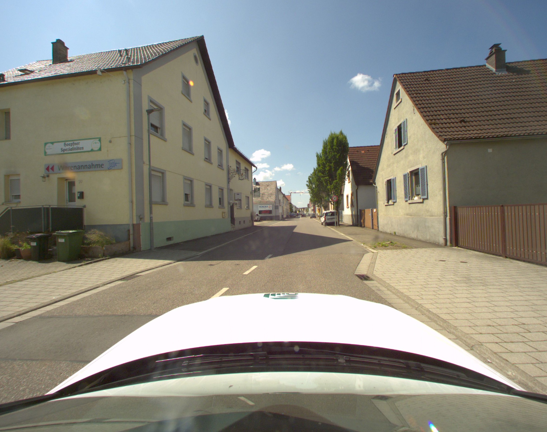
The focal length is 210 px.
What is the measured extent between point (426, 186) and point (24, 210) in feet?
55.0

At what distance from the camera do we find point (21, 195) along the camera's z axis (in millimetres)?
10586

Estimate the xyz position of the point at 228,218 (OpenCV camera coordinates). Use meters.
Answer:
(-4.11, 0.24, 19.74)

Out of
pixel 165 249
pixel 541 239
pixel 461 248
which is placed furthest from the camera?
pixel 165 249

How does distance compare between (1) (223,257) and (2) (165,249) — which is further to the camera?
(2) (165,249)

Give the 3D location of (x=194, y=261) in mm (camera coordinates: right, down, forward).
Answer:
(-2841, 1595, 7767)

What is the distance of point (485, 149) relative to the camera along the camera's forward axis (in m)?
8.02

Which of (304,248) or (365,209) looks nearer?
(304,248)

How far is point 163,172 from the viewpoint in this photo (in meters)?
11.3

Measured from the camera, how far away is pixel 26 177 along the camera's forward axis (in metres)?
10.3

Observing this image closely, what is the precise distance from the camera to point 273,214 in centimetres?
4728

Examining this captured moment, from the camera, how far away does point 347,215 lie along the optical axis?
2613 centimetres

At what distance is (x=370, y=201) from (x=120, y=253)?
2028 centimetres

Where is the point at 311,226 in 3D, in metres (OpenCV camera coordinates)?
(4.43, 1.16, 24.87)

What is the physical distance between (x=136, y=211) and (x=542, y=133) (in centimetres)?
1628

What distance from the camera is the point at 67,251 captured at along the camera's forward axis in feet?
25.4

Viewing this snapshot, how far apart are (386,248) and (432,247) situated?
163cm

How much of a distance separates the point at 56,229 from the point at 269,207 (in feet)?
129

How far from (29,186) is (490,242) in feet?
62.0

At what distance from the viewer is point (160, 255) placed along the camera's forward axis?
29.0 feet

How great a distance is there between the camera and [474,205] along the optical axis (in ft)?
26.6

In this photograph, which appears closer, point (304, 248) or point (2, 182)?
point (304, 248)

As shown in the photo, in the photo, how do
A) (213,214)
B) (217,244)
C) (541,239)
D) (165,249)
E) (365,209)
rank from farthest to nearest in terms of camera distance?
(365,209) → (213,214) → (217,244) → (165,249) → (541,239)
